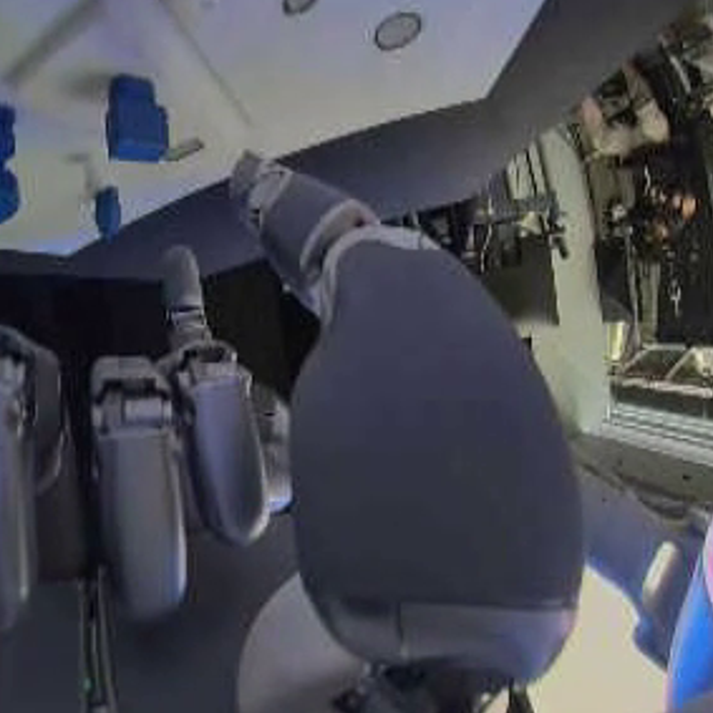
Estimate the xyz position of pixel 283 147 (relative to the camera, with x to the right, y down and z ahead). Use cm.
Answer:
(-4.7, -11.7, 21.3)

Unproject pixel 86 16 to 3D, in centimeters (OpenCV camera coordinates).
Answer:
(-7.9, -8.7, 6.0)

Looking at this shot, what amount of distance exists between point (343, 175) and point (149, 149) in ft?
0.81

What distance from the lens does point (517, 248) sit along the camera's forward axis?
137.3 centimetres

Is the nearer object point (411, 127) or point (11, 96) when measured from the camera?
point (11, 96)

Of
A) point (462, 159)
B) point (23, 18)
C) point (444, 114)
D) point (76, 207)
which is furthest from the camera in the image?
point (462, 159)

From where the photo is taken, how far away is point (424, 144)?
29.7 centimetres

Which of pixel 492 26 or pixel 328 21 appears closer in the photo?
pixel 328 21

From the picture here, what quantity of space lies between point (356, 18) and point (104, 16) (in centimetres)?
9.3

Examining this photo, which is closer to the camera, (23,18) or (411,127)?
(23,18)

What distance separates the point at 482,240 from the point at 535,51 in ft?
4.24

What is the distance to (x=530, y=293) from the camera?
1362 mm

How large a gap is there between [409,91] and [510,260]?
138.0 centimetres

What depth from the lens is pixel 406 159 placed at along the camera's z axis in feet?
1.07

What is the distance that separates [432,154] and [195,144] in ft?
0.82

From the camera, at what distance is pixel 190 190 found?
23.0cm

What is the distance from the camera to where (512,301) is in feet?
4.54

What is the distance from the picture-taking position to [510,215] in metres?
1.33

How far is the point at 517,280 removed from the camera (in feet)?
4.51

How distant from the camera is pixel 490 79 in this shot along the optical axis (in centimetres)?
19.3

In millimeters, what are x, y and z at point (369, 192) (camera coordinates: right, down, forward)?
(20, -162, 406)

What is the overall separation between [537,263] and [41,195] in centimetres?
156.3

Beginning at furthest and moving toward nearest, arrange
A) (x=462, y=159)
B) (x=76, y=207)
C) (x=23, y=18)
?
1. (x=462, y=159)
2. (x=76, y=207)
3. (x=23, y=18)
